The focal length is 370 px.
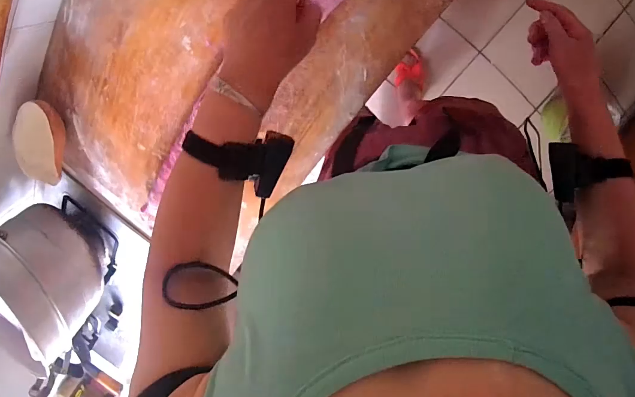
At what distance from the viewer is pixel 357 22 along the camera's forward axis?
444mm

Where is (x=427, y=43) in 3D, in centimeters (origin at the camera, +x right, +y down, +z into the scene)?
(38.8, -56.6, 121.0)

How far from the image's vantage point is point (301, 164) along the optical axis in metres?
0.56

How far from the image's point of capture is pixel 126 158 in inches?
24.61

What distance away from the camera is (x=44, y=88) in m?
0.59

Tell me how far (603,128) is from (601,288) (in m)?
0.18

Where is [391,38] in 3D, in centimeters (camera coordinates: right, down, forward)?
(9.5, -21.2, 44.7)

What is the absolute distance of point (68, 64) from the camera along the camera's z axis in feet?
1.82

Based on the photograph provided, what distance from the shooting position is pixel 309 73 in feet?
1.60

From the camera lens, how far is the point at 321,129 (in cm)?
52.8

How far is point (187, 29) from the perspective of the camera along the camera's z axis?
49.7 centimetres

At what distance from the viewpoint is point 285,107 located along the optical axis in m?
0.52

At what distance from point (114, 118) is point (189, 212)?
394 mm

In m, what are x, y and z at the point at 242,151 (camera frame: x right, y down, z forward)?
(-0.072, -0.046, 0.352)

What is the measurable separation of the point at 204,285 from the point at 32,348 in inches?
18.32
